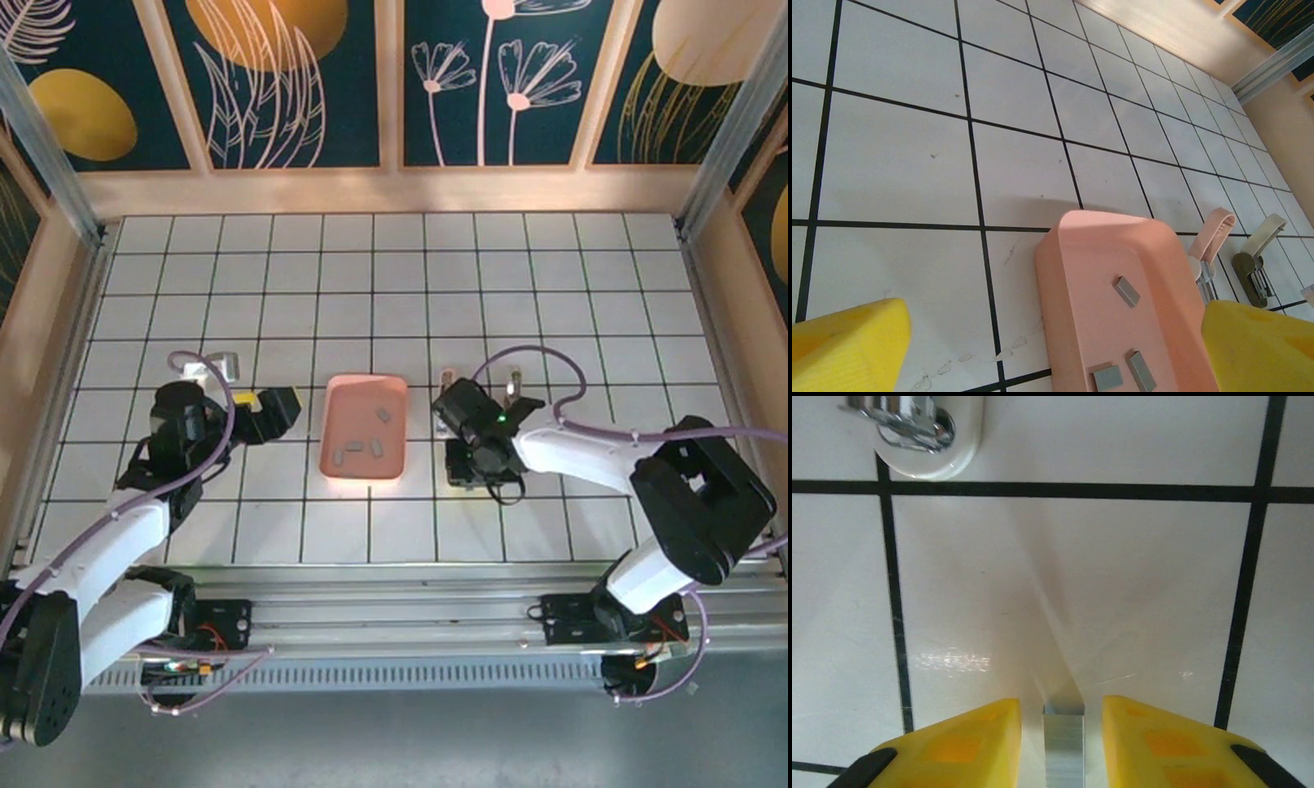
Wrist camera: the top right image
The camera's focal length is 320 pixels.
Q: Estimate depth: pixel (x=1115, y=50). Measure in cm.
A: 51.0
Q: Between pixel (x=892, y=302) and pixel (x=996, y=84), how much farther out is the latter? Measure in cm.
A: 22.8
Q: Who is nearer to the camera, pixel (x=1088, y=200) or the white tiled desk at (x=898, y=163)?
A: white tiled desk at (x=898, y=163)
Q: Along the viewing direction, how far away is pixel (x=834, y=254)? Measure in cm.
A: 17.4
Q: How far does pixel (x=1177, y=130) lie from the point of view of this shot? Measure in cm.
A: 49.4
